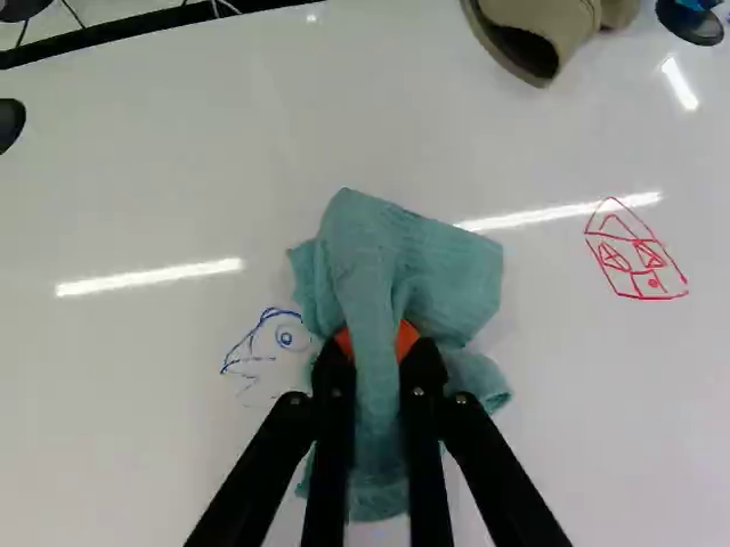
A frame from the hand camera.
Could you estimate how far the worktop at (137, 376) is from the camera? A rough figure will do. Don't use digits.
two hundred eight millimetres
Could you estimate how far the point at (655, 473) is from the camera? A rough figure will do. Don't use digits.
one hundred ninety-one millimetres
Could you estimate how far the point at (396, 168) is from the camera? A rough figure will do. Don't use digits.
two hundred fifty-five millimetres
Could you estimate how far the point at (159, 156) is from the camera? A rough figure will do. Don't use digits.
two hundred fifty-nine millimetres
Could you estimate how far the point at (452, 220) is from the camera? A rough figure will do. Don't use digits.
two hundred forty-one millimetres
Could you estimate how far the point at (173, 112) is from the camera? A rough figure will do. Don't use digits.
two hundred seventy-two millimetres
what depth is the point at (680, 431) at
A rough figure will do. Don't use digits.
one hundred ninety-eight millimetres
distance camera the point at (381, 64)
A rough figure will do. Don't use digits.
two hundred eighty-seven millimetres
